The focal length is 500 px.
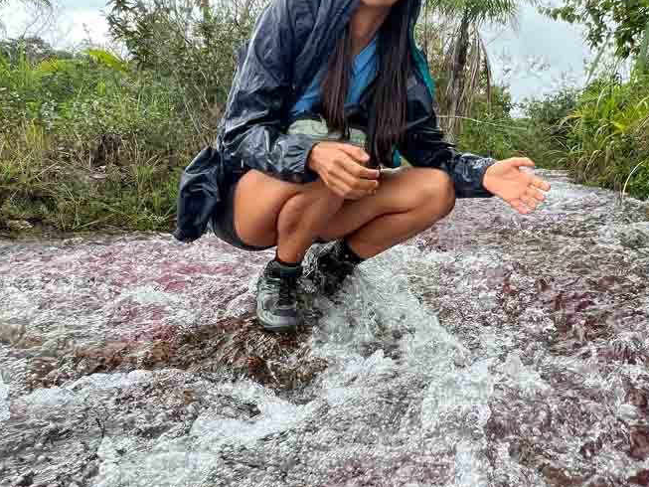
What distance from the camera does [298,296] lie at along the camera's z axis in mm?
1840

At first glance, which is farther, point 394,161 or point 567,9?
point 567,9

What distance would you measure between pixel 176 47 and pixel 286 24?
275 cm

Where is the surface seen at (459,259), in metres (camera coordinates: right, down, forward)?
(0.66, 0.08, 2.37)

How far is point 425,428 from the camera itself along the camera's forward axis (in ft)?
3.86

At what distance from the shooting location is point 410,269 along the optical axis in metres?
2.30

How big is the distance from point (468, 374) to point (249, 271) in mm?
1150

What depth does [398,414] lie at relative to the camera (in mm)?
1236

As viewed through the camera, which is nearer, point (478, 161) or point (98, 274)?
point (478, 161)

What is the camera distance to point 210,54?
12.8 feet

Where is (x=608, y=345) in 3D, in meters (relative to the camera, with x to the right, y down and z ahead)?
(0.87, 0.31, 1.46)

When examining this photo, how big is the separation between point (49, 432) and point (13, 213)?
205cm

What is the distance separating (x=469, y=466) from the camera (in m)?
1.05

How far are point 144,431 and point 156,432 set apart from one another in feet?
0.09

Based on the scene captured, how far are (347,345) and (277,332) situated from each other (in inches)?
9.0

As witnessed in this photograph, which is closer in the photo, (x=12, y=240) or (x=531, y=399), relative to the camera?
(x=531, y=399)

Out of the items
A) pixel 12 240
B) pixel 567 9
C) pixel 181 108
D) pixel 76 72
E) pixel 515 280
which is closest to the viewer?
pixel 515 280

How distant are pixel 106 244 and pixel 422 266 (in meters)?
1.59

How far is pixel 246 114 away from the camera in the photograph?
1.46m

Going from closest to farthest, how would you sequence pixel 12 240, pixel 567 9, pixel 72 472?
pixel 72 472, pixel 12 240, pixel 567 9

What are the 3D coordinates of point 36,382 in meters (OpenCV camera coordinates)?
(-0.73, 0.35, 1.41)

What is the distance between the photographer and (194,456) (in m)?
1.12

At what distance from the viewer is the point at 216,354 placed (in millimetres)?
1551
